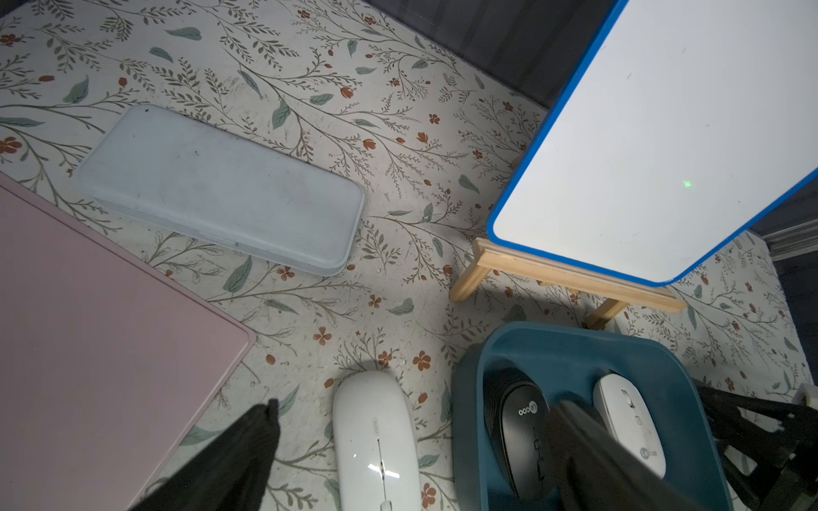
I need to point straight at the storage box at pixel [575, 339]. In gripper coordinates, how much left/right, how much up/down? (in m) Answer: It's 0.156 meters to the right and 0.098 meters down in the gripper's frame.
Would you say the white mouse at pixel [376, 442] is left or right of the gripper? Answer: It's left for the white mouse at pixel [376, 442].
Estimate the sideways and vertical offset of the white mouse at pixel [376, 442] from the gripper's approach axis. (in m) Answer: The sideways and vertical offset from the gripper's axis to the white mouse at pixel [376, 442] is 0.023 meters to the left and 0.116 meters down.
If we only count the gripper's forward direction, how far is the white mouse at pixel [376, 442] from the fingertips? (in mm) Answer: Roughly 64 millimeters ahead of the tips.
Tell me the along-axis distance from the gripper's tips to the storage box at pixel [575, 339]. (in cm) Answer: 14.3 centimeters in the pointing direction.
